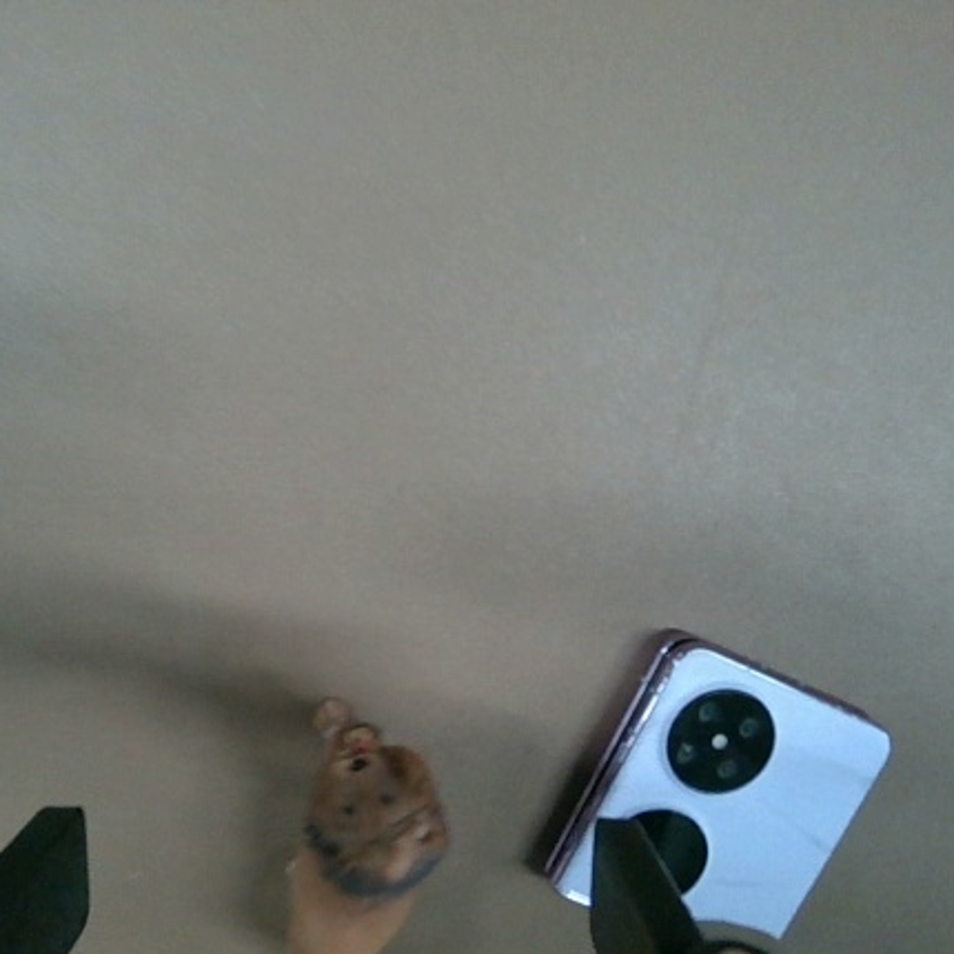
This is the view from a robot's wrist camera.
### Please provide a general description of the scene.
A plain greyish-brown surface fills most of the view. A pale phone with dark circular areas lies at the lower right, and a small brown figurine-like object is at the lower left of centre. Two dark gripper fingers are visible along the bottom of the image.

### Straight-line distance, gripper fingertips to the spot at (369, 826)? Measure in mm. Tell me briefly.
Roughly 30 millimetres.

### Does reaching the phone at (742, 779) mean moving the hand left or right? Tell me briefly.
Looks like right.

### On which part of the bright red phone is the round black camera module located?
The phone is not bright red; its visible face is a pale bluish white, and the round black camera module is on that face.

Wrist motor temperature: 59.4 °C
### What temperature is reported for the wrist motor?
The reported wrist motor temperature is 59.4 °C.

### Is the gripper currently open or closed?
It is open.

